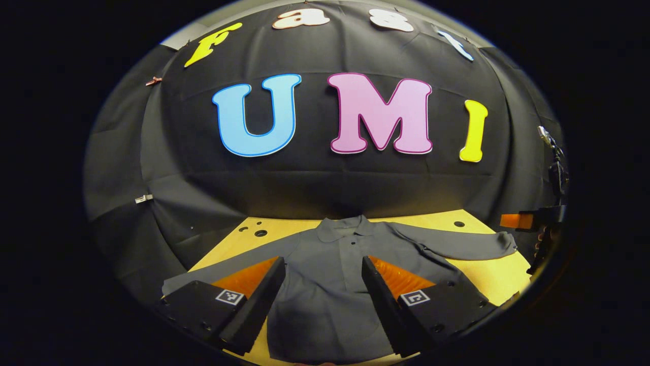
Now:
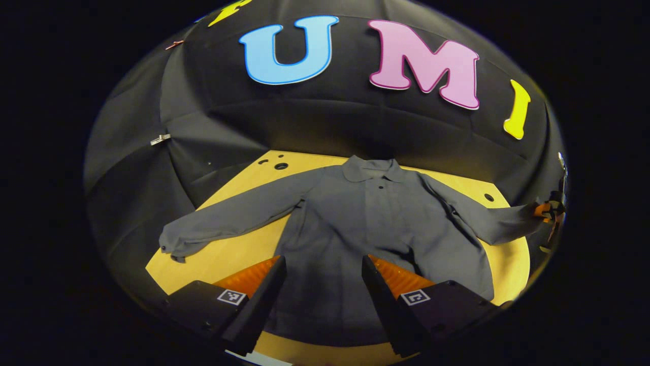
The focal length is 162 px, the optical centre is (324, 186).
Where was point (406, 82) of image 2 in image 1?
[363, 143]
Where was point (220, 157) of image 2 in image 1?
[201, 222]
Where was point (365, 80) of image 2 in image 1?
[327, 147]
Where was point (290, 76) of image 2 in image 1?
[260, 148]
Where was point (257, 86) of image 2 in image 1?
[231, 156]
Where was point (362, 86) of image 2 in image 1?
[325, 154]
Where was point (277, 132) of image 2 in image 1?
[253, 202]
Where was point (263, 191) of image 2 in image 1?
[248, 258]
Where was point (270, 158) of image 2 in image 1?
[250, 226]
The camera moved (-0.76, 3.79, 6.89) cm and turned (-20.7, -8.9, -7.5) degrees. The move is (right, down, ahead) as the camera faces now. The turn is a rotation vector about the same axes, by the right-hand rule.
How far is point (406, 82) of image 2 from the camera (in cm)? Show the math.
In image 1: (363, 143)
Lens distortion: too large to triangulate
Depth by eye ~ 32.0 cm
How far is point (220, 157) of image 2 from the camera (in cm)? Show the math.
In image 1: (201, 222)
Lens distortion: too large to triangulate
Depth by eye ~ 67.2 cm
